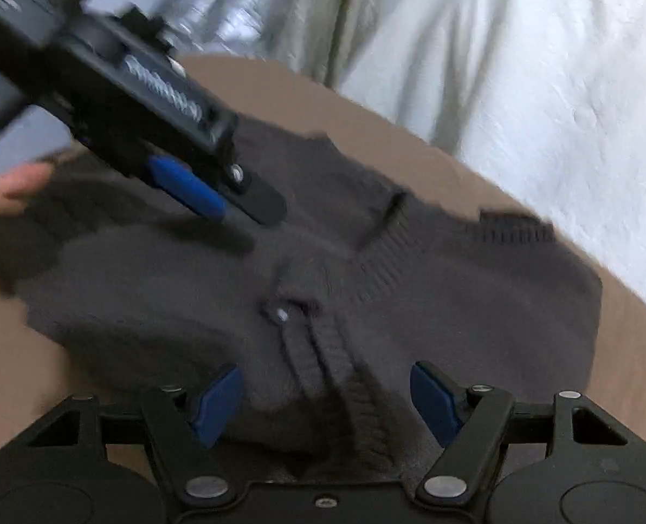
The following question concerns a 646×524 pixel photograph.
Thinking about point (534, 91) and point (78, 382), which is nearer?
point (78, 382)

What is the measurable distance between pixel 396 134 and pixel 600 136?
0.41 metres

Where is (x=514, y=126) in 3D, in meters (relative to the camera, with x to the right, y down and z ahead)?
(0.380, -0.273, 0.702)

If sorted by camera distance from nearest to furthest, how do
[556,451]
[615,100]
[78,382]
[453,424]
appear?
[556,451], [453,424], [78,382], [615,100]

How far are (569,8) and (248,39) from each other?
101.6 centimetres

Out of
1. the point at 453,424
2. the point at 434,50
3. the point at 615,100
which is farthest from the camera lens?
the point at 434,50

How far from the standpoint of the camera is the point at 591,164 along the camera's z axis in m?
0.63

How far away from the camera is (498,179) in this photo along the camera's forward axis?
73.9cm

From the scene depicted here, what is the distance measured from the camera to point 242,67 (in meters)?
0.82

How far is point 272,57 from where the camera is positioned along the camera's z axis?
51.44 inches

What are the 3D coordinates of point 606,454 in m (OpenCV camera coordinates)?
(0.055, 0.036, 0.056)

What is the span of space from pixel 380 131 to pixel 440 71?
33.5 cm

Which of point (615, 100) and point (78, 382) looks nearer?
point (78, 382)

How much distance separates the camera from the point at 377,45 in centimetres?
94.2

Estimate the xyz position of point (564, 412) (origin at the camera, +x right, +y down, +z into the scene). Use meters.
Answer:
(0.056, 0.034, 0.076)

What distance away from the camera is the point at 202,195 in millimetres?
205

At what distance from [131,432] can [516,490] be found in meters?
0.08

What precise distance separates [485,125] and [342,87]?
1.522 feet

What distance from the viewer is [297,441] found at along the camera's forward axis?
16.7 centimetres

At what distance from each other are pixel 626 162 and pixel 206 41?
1.24 m

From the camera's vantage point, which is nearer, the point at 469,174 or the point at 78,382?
the point at 78,382

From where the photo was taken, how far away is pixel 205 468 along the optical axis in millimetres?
60

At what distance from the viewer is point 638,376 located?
1.021 feet
